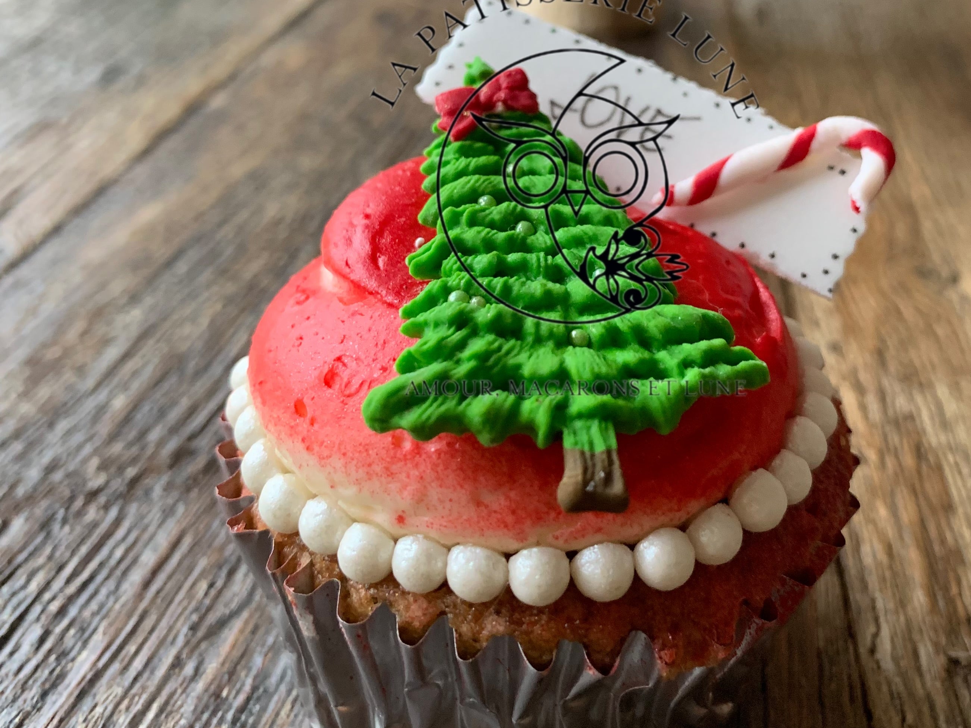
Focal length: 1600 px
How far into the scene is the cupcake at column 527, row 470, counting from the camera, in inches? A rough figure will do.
7 inches

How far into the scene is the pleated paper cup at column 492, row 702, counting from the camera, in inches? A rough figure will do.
7 inches

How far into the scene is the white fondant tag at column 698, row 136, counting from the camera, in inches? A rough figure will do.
8 inches

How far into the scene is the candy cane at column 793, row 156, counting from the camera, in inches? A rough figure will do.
8 inches

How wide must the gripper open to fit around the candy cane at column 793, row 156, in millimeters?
12 millimeters

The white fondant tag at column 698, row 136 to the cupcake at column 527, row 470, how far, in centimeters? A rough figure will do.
5 centimeters

